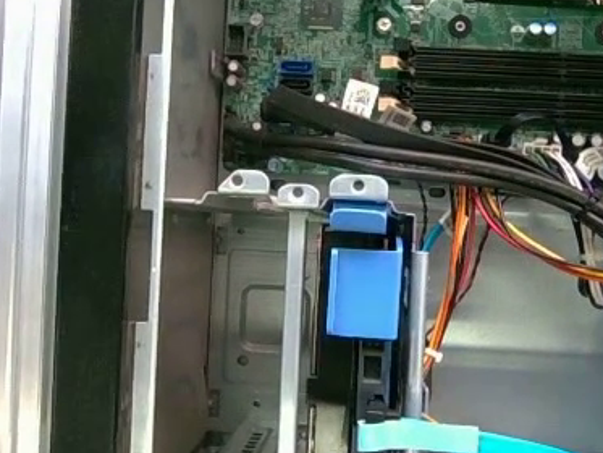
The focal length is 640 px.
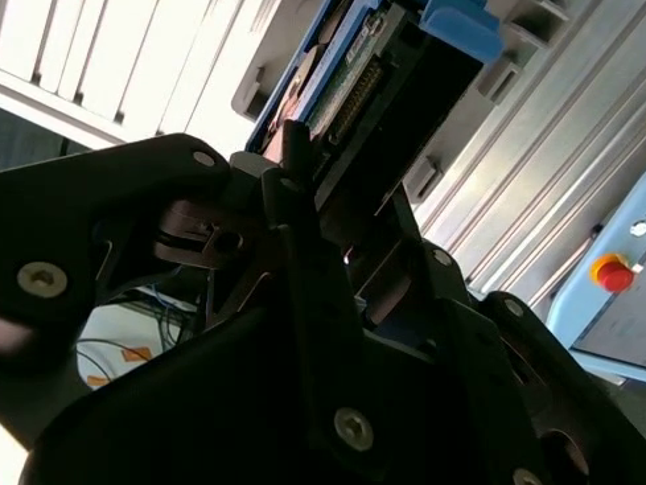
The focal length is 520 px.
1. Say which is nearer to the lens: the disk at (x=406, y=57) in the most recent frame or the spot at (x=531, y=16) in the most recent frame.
the disk at (x=406, y=57) in the most recent frame
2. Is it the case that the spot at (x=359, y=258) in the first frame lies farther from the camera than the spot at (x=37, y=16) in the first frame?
no
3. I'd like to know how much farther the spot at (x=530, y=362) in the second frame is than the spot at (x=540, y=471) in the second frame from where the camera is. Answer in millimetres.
36mm
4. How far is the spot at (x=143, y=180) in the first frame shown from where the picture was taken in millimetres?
185mm
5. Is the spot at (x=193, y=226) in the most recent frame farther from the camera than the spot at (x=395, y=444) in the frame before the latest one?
no
